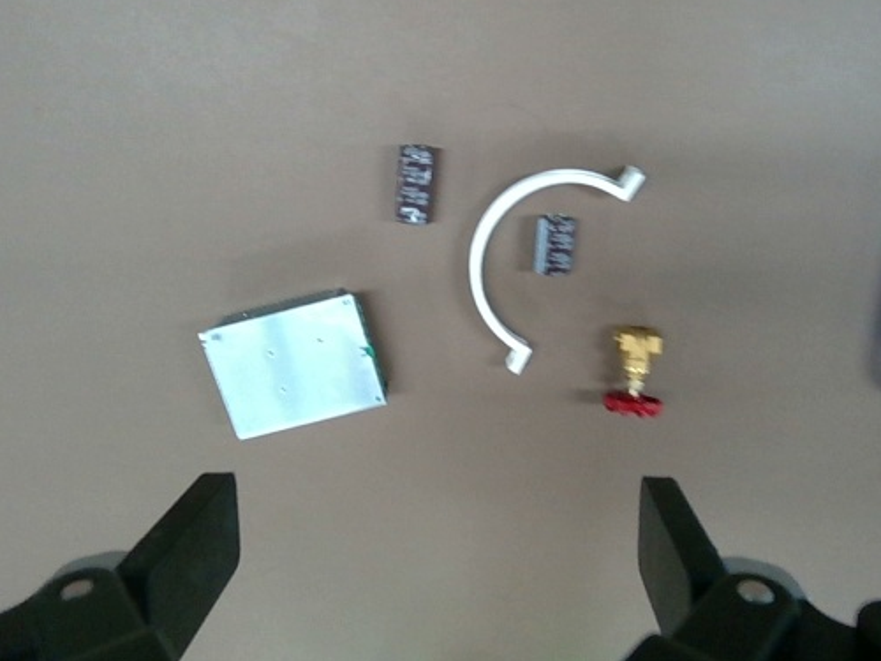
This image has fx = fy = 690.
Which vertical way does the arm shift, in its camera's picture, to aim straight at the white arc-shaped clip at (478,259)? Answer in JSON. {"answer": "up"}
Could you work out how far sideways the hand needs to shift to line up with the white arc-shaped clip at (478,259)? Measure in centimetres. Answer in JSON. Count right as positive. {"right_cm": 0.7}
